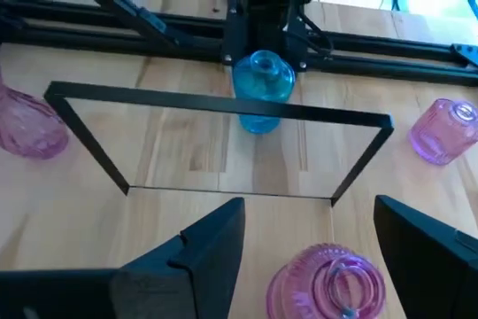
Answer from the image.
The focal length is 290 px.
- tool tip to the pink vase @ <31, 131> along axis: 176 millimeters
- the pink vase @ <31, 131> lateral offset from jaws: 258 millimeters to the left
